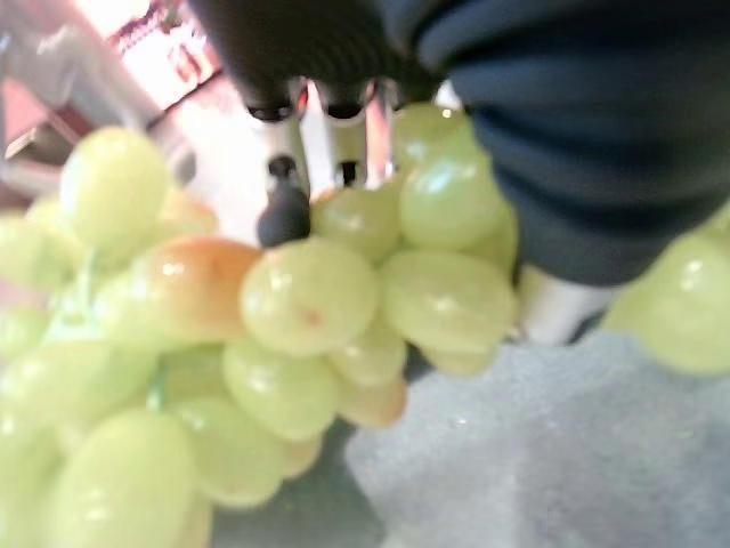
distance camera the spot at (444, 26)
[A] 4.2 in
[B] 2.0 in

B

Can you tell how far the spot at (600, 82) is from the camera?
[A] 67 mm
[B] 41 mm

B

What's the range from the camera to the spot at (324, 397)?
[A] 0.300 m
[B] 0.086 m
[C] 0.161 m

B

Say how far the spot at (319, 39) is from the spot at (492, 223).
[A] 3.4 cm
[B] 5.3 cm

B

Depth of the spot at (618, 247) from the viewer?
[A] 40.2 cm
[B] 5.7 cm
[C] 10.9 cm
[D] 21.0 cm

B

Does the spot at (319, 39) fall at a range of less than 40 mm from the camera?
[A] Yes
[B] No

B

